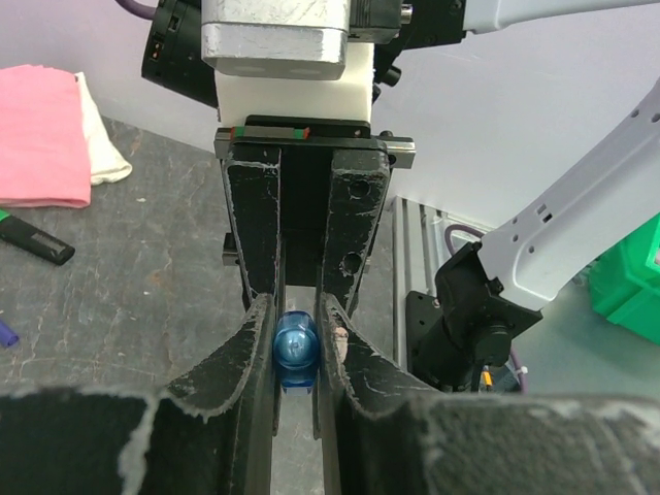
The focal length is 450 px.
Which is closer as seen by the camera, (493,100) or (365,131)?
(365,131)

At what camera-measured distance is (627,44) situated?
0.55 m

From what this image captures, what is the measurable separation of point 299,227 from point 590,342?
22.27 inches

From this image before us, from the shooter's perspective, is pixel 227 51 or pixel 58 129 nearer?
pixel 227 51

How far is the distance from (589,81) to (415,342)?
40.3 centimetres

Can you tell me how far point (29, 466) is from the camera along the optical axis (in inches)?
1.16

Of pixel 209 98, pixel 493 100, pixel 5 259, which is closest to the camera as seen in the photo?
pixel 209 98

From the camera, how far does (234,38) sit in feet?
0.40

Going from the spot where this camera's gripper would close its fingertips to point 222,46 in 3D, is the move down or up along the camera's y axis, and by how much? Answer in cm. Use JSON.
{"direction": "up", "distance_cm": 7.5}

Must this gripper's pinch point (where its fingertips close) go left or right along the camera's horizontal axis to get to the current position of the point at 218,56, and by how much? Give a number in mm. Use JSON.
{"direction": "left", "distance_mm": 21}

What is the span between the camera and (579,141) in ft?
2.09

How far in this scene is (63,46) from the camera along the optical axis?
604 millimetres

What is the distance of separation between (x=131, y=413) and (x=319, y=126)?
15.5cm

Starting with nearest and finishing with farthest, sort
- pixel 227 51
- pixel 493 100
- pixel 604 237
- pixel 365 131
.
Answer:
pixel 227 51 < pixel 365 131 < pixel 604 237 < pixel 493 100

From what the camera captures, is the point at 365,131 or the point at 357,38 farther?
the point at 365,131

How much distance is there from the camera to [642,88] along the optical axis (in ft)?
1.92

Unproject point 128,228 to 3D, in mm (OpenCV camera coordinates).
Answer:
(-226, -21, 486)

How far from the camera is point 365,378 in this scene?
80 millimetres

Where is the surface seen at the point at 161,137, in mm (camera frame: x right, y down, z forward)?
(-244, -159, 630)

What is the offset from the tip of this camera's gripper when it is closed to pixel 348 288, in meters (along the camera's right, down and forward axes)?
(0.018, -0.002, 0.038)

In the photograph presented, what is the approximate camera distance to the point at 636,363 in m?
0.61

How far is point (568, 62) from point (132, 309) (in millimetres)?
586

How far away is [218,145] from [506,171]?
23.33 inches

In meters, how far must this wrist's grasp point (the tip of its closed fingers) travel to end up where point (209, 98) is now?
0.14

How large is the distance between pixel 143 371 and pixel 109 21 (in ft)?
1.56

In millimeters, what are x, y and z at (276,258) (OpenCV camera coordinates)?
(-22, 4, 181)

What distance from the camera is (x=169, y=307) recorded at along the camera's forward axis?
432mm
